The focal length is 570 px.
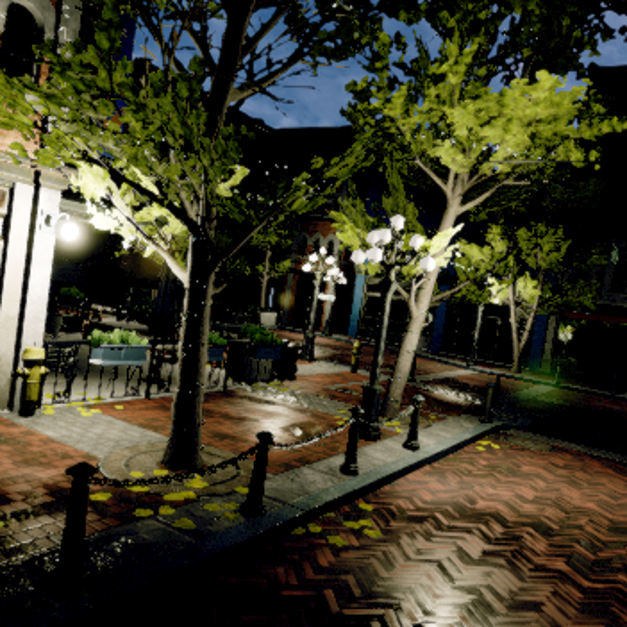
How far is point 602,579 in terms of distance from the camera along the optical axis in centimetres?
554

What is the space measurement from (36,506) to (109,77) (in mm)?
3940

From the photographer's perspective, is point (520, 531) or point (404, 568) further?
point (520, 531)

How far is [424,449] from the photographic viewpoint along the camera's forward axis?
9.13 metres

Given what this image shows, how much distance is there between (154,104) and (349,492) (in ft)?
15.1

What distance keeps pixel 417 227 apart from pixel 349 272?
24902 mm

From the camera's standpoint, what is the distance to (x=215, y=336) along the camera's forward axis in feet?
36.4

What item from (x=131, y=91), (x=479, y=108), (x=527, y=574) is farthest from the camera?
(x=479, y=108)

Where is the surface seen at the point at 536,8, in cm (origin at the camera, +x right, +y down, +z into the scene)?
(355, -481, 890)

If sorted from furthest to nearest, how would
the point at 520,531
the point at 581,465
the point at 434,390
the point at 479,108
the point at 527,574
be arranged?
the point at 434,390 > the point at 581,465 > the point at 479,108 > the point at 520,531 > the point at 527,574

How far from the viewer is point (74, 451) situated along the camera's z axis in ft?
23.0

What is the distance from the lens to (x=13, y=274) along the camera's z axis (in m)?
8.11

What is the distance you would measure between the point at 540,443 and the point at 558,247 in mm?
15087

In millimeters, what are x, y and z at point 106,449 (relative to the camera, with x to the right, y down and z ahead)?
(-2520, 1675, 7144)

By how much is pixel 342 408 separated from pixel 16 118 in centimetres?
777

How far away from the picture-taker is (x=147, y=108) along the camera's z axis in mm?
5053

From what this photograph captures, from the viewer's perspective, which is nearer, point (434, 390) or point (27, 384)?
point (27, 384)

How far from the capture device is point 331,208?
1329 inches

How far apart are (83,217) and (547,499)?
10.2 metres

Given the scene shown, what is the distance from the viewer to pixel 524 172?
9990 millimetres

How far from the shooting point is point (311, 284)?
34500mm

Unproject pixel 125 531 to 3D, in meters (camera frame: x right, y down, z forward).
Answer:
(-1.61, 1.89, 5.02)

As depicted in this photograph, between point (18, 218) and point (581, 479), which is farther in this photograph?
point (581, 479)
